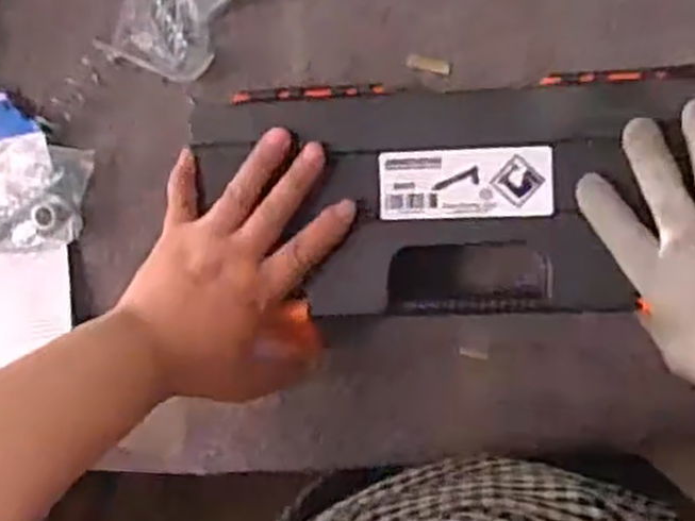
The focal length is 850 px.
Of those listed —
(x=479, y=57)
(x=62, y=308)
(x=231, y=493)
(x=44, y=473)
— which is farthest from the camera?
(x=231, y=493)

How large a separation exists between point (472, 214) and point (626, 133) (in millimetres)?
98

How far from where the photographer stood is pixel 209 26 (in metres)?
0.57

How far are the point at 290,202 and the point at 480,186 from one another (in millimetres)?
113

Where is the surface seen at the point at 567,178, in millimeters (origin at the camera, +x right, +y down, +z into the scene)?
(127, -48, 487)

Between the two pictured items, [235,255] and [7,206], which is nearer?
[235,255]

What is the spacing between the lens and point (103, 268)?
0.60 meters

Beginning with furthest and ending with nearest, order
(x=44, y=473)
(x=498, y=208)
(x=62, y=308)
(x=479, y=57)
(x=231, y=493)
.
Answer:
(x=231, y=493)
(x=62, y=308)
(x=479, y=57)
(x=498, y=208)
(x=44, y=473)

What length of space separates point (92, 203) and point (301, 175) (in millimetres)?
174

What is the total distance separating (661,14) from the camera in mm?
516

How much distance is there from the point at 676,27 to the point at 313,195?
0.801ft

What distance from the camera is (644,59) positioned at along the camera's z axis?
0.52m

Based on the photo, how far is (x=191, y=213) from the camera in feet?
1.70

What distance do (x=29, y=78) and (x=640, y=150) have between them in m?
0.42

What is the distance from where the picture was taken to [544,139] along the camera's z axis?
491mm

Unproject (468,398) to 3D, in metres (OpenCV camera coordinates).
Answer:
(0.079, 0.090, 0.553)

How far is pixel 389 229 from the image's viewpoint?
0.51m

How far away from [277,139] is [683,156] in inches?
9.15

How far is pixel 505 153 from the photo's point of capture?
1.626 ft

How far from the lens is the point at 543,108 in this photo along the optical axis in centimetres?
49.3

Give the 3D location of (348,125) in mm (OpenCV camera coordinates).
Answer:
(1, -81, 514)

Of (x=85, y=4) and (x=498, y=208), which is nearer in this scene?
(x=498, y=208)
